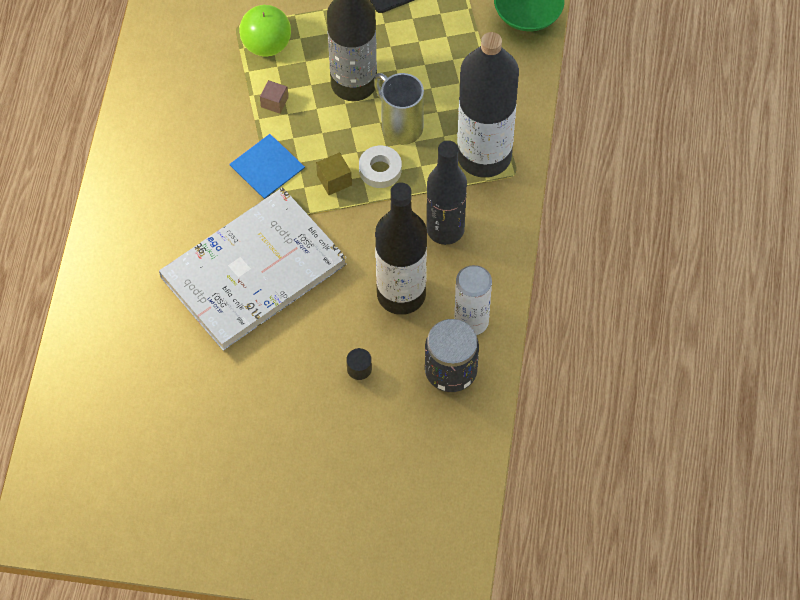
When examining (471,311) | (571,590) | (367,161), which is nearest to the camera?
(471,311)

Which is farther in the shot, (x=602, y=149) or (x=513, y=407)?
(x=602, y=149)

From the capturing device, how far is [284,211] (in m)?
3.203

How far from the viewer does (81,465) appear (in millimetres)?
3027

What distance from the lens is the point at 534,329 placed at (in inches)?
155.22

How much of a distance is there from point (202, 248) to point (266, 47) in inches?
14.60

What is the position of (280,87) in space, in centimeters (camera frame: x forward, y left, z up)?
(329.9, 19.2, 34.2)

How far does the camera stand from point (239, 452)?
3036 millimetres

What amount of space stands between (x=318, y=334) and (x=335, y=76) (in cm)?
44.0

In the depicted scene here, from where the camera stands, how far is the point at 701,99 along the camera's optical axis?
419.2cm

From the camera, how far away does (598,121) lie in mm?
4167

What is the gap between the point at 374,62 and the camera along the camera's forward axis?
3269 mm

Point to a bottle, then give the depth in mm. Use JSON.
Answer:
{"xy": [487, 108], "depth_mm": 3083}

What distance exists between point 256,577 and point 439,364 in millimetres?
408

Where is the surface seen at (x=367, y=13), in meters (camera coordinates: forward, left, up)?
(3.157, 0.050, 0.441)

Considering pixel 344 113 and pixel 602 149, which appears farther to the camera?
pixel 602 149

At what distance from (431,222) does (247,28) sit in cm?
46.1

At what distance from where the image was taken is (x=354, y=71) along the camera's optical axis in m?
3.252

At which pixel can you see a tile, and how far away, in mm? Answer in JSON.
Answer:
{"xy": [267, 166], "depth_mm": 3264}
